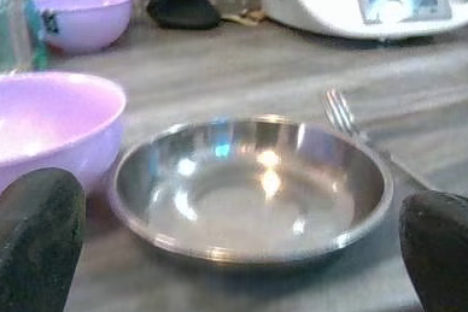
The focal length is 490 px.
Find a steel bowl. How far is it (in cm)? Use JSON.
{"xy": [263, 192], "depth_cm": 30.5}
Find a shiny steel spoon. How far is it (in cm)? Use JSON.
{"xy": [339, 113], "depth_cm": 41.9}
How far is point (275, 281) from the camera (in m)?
0.24
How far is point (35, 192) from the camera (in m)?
0.09
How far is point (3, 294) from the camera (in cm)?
6.4
